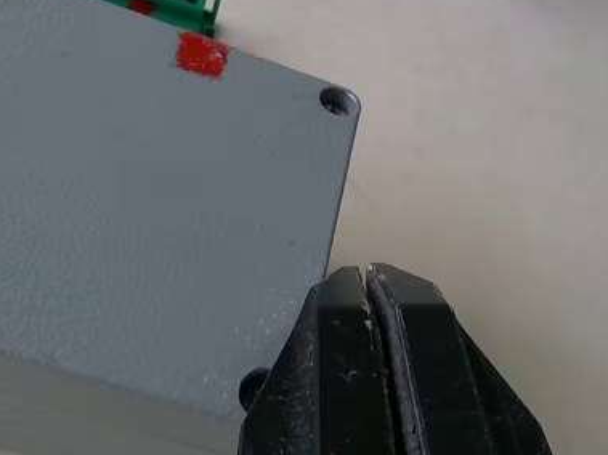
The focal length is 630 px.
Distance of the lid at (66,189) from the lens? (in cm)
Approx. 9.6 cm.
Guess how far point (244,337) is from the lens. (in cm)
Approx. 9.0 cm.
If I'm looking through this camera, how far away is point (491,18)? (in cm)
Approx. 25.9 cm.
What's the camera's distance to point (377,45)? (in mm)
Approx. 227 mm.
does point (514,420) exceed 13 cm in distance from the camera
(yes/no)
No.
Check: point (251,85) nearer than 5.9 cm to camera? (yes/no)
No.
